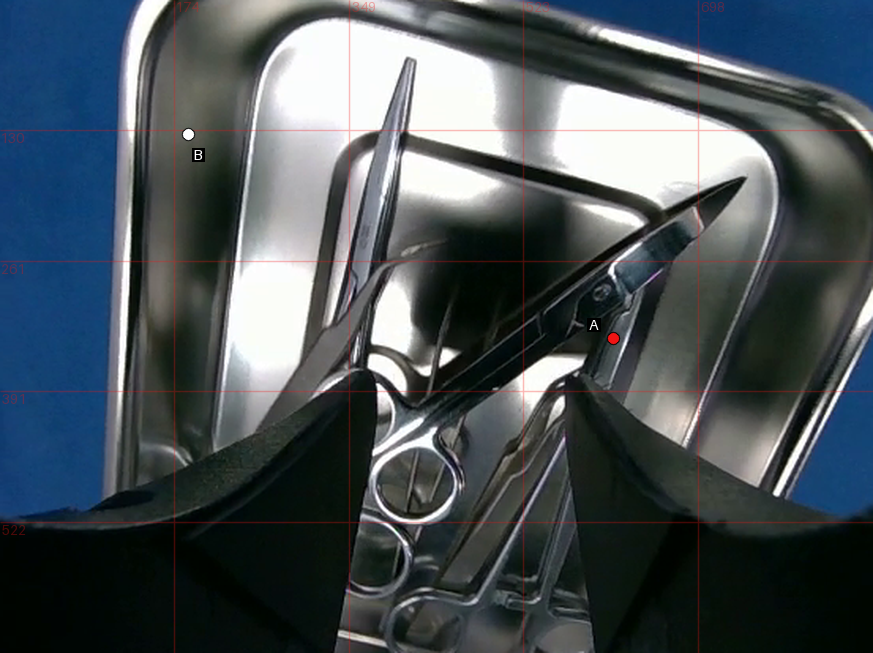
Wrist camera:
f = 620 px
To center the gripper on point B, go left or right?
left

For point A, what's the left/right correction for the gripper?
right by 39 mm

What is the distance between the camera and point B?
about 142 mm

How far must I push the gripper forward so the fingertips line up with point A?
about 25 mm

